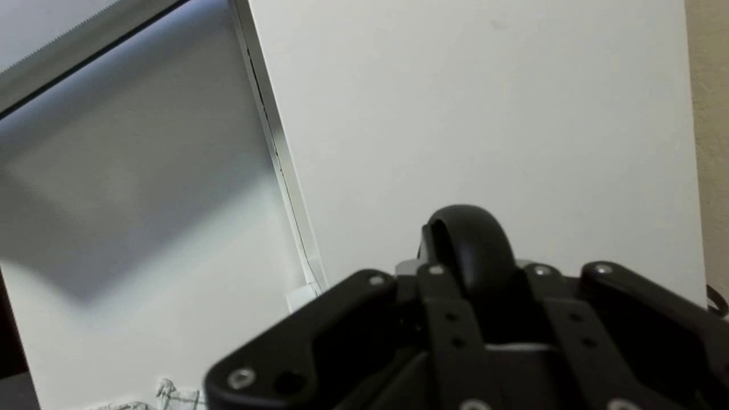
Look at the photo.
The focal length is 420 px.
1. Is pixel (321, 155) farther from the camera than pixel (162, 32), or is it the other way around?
pixel (162, 32)
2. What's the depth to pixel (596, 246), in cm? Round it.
36
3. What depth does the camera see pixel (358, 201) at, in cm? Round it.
30
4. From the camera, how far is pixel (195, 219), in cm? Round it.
56
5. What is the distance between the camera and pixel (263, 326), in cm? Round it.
61
